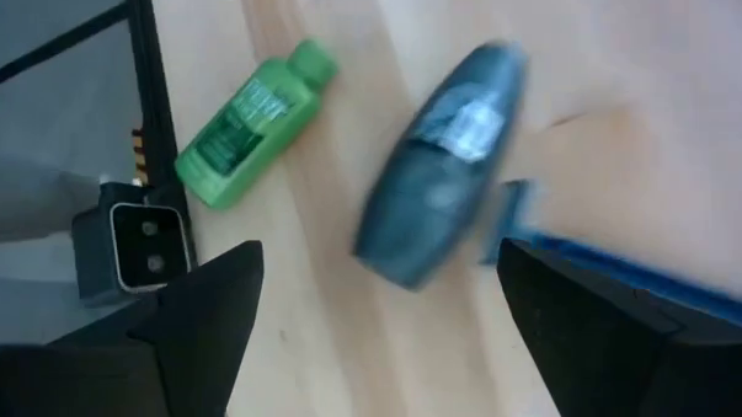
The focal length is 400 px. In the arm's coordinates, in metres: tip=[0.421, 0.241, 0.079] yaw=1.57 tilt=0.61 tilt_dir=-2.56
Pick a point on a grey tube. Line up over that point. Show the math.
Grey tube: at (446, 165)
Going straight down, the gripper lands at: (421, 259)
Gap right in the image: about 0.009 m
Gap up in the image: about 0.035 m
Image right, in the arm's axes = (cos(yaw), sin(yaw)) = (cos(1.57), sin(1.57)) = (0.001, 1.000)
Image up, in the arm's axes = (-sin(yaw), cos(yaw)) = (-1.000, 0.001)
Move = gap right * image right + gap up * image up = 0.009 * (0.001, 1.000) + 0.035 * (-1.000, 0.001) = (-0.035, 0.009) m
New position = tip + move = (0.421, 0.241) + (-0.035, 0.009) = (0.386, 0.250) m
Distance to move = sqrt((-0.035)^2 + 0.009^2) = 0.036 m
Lined up to begin with (within 0.02 m)? 0.036 >= 0.02, so no
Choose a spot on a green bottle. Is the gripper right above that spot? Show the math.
Green bottle: at (250, 129)
Going straight down, the gripper lands at: (421, 259)
Gap right in the image: about -0.083 m
Gap up in the image: about 0.061 m
Image right, in the arm's axes = (cos(yaw), sin(yaw)) = (cos(1.57), sin(1.57)) = (0.001, 1.000)
Image up, in the arm's axes = (-sin(yaw), cos(yaw)) = (-1.000, 0.001)
Move = gap right * image right + gap up * image up = -0.083 * (0.001, 1.000) + 0.061 * (-1.000, 0.001) = (-0.061, -0.083) m
New position = tip + move = (0.421, 0.241) + (-0.061, -0.083) = (0.360, 0.158) m
Distance to move = sqrt((-0.061)^2 + (-0.083)^2) = 0.103 m
Lined up (within 0.02 m)? 0.103 >= 0.02, so no
